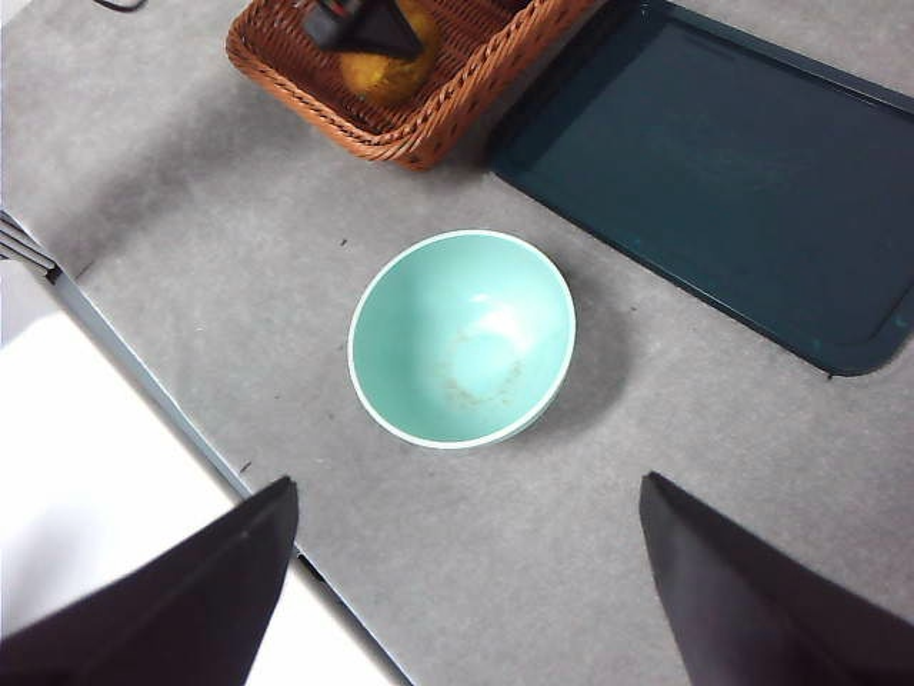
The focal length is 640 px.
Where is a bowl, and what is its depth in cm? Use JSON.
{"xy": [460, 339], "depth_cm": 38.3}
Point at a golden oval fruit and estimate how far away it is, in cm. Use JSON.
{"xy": [389, 65], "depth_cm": 42.0}
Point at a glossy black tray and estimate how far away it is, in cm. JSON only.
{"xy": [714, 172], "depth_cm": 37.9}
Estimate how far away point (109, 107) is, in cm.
54.5
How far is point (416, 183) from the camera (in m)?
0.436
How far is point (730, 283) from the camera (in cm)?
35.2
